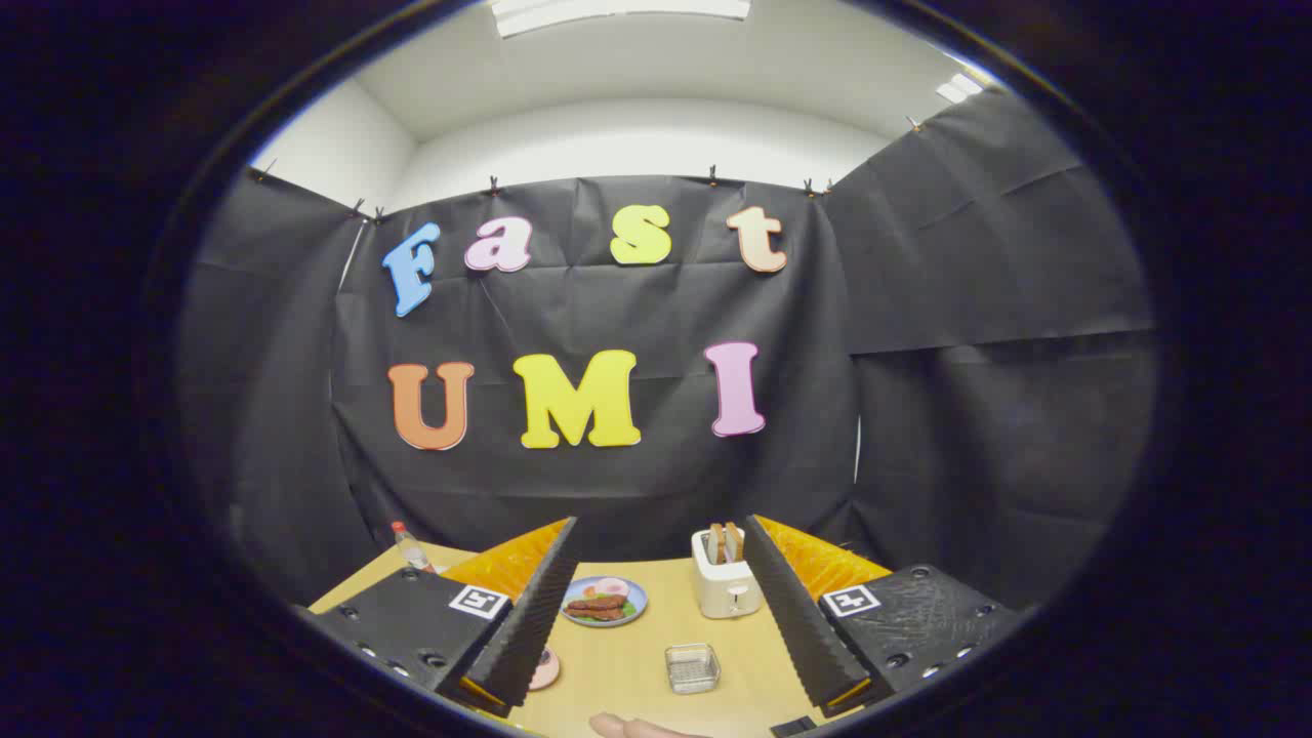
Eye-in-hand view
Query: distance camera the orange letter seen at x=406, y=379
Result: 82.3 cm.
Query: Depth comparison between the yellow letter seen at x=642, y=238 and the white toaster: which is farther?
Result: The yellow letter.
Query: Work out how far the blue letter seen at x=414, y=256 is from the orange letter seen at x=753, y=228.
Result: 122.8 cm.
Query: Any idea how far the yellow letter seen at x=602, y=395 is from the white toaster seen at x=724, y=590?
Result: 65.7 cm.
